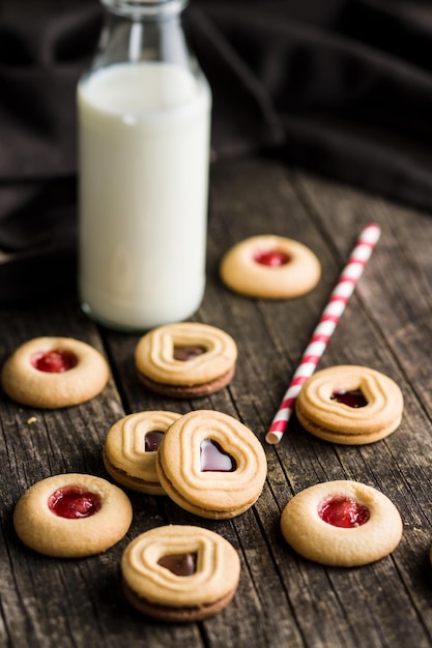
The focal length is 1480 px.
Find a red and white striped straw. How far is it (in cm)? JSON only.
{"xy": [325, 327], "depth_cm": 75.3}
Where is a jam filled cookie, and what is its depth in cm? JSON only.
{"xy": [342, 524], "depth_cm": 62.0}
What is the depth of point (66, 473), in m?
0.656
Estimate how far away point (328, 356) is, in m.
0.743
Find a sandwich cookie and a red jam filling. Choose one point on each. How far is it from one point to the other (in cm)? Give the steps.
Sandwich cookie: at (180, 572), depth ≈ 59.0 cm
Red jam filling: at (74, 502), depth ≈ 62.7 cm
Gap across the image ≈ 5.2 cm
Depth gap = 62.7 − 59.0 = 3.7 cm
Straight-line distance = √(gap across the image² + depth gap²) = √(5.2² + 3.7²) = 6.4 cm
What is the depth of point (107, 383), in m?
0.718
